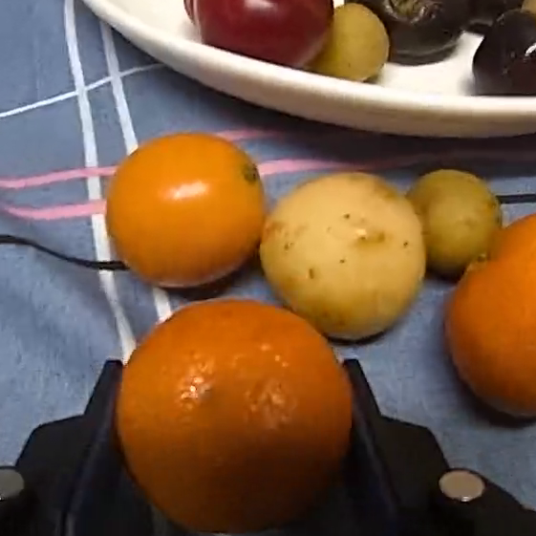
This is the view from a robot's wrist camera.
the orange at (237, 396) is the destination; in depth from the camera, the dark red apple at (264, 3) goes closer
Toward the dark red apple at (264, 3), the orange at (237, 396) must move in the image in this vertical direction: up.
